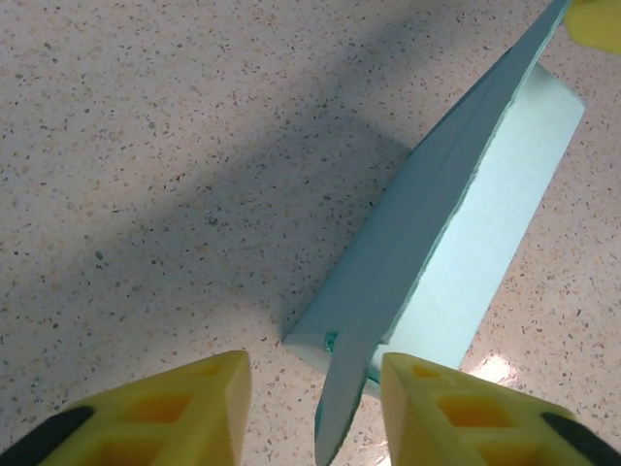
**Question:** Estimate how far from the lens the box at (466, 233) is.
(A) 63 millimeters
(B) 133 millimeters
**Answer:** B

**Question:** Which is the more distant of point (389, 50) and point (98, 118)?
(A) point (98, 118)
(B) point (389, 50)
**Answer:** B

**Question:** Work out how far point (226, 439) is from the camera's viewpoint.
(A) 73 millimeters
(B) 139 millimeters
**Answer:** A

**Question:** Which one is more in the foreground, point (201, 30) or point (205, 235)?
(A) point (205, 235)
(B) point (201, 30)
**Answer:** A

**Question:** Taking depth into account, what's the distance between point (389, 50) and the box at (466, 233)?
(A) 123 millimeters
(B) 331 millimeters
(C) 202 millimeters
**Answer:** C

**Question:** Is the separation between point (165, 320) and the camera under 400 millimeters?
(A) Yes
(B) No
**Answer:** A

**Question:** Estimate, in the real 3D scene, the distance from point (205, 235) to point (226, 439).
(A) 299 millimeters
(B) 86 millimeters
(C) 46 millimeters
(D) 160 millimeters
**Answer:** D

